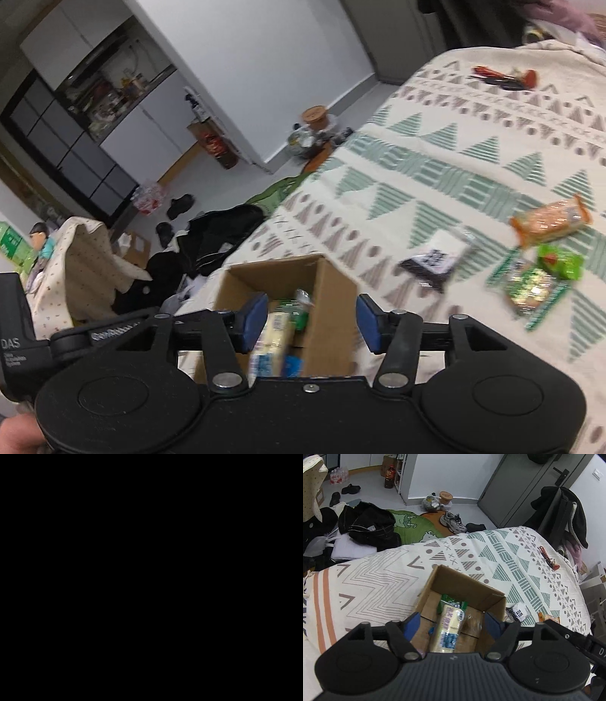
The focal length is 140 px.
the bed cover at pixel (378, 575) vs the green rug at pixel (412, 526) closest: the bed cover
more remote of the open cardboard box at pixel (460, 585) and pixel (559, 548): pixel (559, 548)
pixel (541, 685) depth value: 3.5 cm
pixel (403, 490) range from camera: 110.3 cm
pixel (544, 611)/pixel (406, 479) closer to camera: pixel (544, 611)
line length the open cardboard box at pixel (460, 585) to the bed cover at pixel (378, 575): 18.8 cm
est. distance pixel (406, 479) to pixel (531, 493): 117.8 cm
